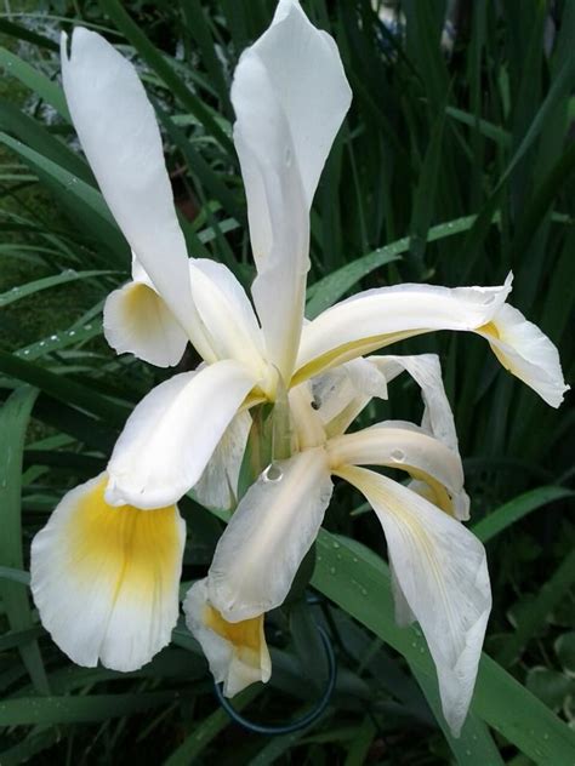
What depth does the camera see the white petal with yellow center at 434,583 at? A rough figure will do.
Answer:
33 cm
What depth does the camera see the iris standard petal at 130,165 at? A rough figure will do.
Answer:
31 cm
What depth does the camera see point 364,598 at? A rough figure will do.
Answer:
39 cm
